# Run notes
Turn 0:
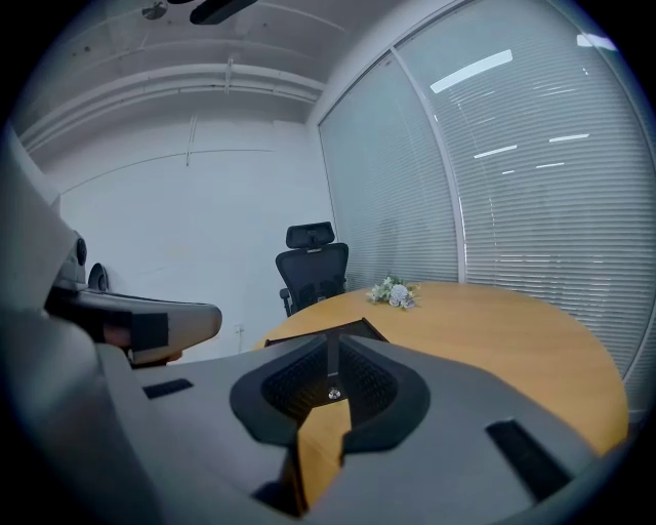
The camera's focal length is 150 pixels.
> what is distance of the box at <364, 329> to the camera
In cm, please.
Depth: 32 cm.
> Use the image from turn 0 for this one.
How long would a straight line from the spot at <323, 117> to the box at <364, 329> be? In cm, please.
Estimated: 193 cm.
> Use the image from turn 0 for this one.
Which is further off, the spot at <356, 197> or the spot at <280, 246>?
The farther one is the spot at <280, 246>.
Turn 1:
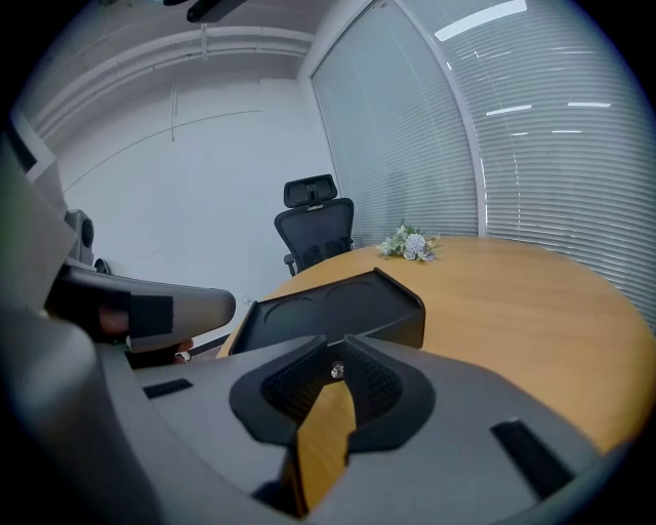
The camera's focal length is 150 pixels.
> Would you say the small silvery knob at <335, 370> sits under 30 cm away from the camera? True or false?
true
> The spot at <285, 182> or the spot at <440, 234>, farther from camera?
the spot at <285, 182>
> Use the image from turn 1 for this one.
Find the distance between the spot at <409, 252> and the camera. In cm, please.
About 46 cm.
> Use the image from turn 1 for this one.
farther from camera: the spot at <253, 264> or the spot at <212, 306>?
The spot at <253, 264> is farther.
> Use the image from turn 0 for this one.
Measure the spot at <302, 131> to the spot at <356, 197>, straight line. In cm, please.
Straight line: 131 cm.
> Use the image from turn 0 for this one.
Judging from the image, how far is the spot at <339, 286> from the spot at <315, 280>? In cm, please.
Straight line: 21 cm.
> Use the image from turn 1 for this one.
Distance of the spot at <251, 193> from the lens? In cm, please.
Roughly 120 cm.
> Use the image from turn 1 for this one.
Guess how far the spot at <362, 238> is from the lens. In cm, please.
Approximately 131 cm.
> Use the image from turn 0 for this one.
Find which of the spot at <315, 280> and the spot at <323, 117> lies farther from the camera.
Probably the spot at <323, 117>.
